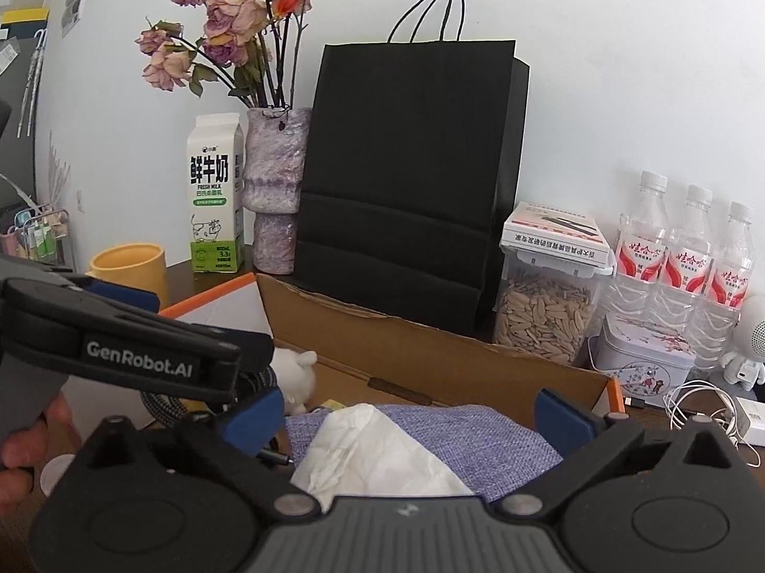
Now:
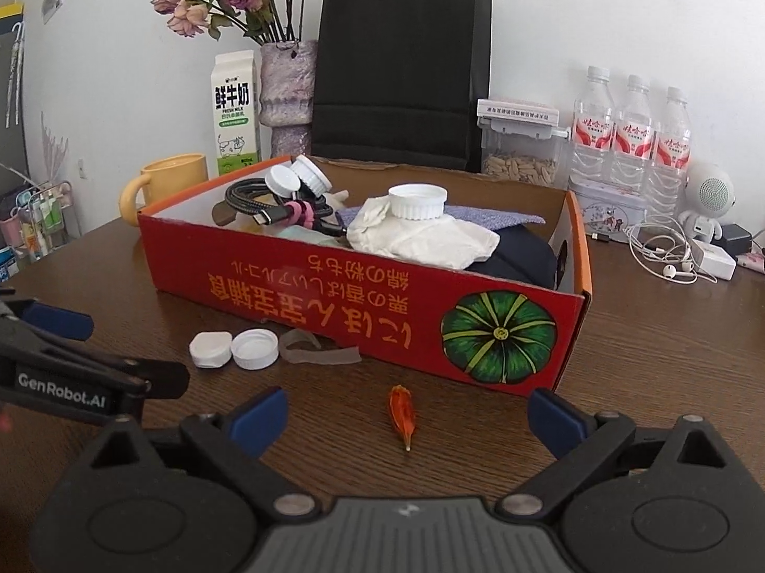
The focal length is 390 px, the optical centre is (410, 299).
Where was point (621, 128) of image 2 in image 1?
[674, 256]
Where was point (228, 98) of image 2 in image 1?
[205, 172]
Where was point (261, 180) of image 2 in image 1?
hidden
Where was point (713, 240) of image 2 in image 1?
[756, 386]
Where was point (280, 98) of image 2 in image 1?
[263, 179]
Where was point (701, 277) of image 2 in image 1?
[742, 452]
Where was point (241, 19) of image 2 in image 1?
[229, 72]
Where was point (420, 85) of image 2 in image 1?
[430, 185]
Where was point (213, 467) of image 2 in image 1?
on the gripper
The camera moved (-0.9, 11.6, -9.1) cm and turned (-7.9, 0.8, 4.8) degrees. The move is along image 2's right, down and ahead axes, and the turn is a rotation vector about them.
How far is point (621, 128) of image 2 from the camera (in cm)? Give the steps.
Same point in image 1: (674, 256)
Lens distortion: too large to triangulate
Estimated depth ~ 44.4 cm
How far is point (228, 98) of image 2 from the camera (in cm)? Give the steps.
Same point in image 1: (205, 172)
Lens distortion: too large to triangulate
Estimated depth ~ 52.3 cm
